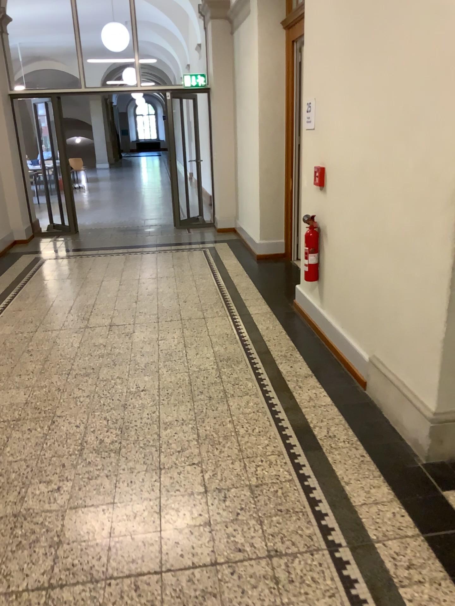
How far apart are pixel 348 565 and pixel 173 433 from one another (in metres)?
1.16

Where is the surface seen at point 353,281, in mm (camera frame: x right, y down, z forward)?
(810, -94, 3217)

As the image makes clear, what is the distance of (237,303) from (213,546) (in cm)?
287

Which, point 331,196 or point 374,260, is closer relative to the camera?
point 374,260

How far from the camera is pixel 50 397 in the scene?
3.10m

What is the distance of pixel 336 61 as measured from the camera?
3174 millimetres

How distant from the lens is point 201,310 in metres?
4.50

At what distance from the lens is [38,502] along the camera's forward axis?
2209 millimetres

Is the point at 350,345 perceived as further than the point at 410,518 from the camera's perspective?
Yes

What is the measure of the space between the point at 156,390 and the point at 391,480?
150 cm

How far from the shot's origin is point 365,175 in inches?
114

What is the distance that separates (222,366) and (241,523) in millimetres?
1470

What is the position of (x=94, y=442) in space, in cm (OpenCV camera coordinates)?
(-69, 76, 262)

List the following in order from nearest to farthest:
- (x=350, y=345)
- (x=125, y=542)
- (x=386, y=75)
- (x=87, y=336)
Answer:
(x=125, y=542) → (x=386, y=75) → (x=350, y=345) → (x=87, y=336)

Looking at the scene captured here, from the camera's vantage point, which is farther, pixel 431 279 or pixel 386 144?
pixel 386 144

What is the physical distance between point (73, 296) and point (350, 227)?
114 inches

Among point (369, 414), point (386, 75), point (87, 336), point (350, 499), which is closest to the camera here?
point (350, 499)

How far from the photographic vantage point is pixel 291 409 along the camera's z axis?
2869 mm

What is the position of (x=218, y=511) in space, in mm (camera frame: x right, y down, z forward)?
(-36, 906, 2117)

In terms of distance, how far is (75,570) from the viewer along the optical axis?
1847mm

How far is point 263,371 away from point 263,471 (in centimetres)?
105

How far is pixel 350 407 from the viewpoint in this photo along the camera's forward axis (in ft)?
9.37

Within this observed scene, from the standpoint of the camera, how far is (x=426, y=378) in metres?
2.33
